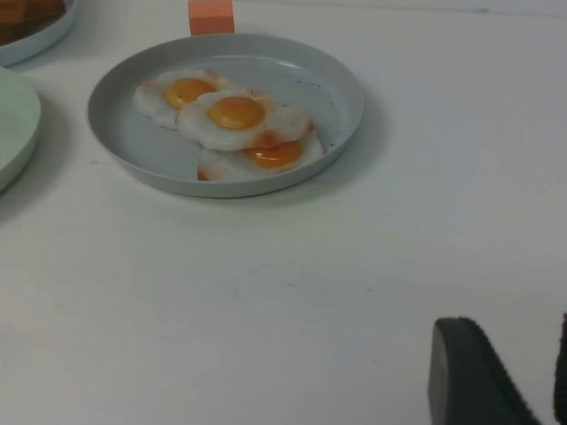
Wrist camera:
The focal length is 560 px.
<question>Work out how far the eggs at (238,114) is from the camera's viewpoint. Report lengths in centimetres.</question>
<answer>37.7 centimetres.</answer>
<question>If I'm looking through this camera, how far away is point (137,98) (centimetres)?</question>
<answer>40.9 centimetres.</answer>
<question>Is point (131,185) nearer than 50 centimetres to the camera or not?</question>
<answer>Yes.</answer>
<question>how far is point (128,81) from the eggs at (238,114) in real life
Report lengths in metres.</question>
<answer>0.101 metres.</answer>
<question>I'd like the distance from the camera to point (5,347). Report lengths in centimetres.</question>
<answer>26.9 centimetres.</answer>
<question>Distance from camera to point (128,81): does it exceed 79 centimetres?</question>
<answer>No.</answer>
